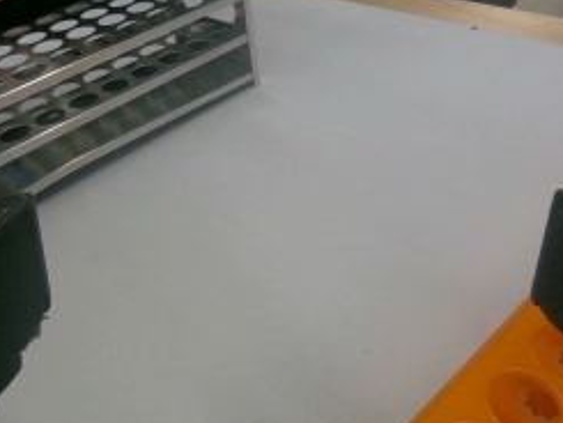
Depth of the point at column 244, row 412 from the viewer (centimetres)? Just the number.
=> 19.0
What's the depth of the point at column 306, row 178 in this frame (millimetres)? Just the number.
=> 296
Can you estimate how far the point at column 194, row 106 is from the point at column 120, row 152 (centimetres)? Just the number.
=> 6.1
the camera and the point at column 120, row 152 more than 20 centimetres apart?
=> yep
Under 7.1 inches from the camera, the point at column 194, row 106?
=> nope
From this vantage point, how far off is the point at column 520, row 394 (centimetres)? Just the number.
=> 14.1
